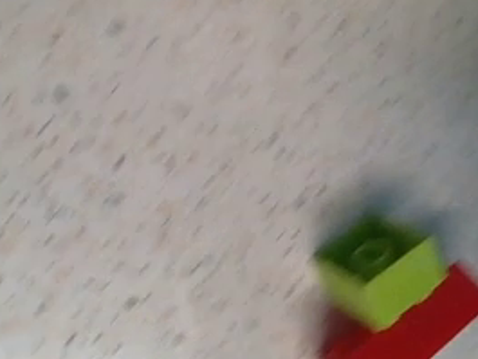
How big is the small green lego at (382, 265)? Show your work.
Physical span ≈ 4.1 cm
Endpoints: (334, 303), (422, 235)
Span in the image = √((422 - 334)² + (303 - 235)²) = 111 px
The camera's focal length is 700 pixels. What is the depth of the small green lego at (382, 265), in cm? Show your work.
Depth = focal length · physical span / span in the image = 700 · 4.1 / 111 = 25.9 cm
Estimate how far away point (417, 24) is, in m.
0.261
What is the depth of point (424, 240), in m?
0.242
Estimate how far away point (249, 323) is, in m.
0.257
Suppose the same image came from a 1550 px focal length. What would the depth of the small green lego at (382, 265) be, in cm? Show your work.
Depth = focal length · physical span / span in the image = 1550 · 4.1 / 111 = 57.3 cm
